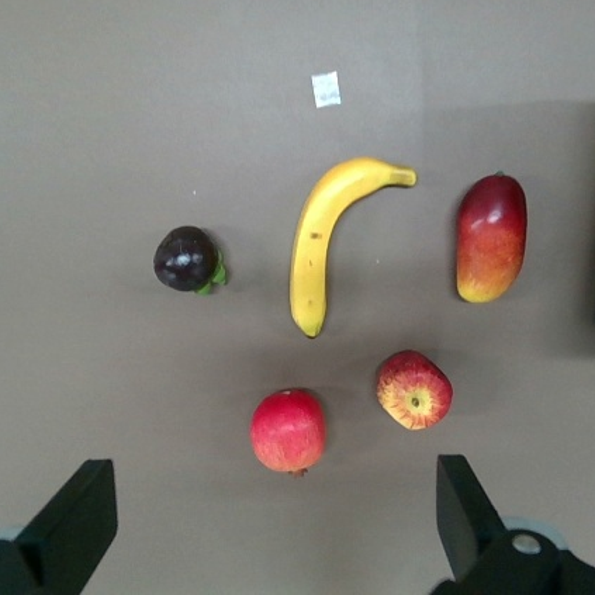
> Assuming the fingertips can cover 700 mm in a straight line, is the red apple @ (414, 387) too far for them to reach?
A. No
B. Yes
A.
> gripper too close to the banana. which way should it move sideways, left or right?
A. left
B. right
A.
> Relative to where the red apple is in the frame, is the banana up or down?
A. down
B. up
B.
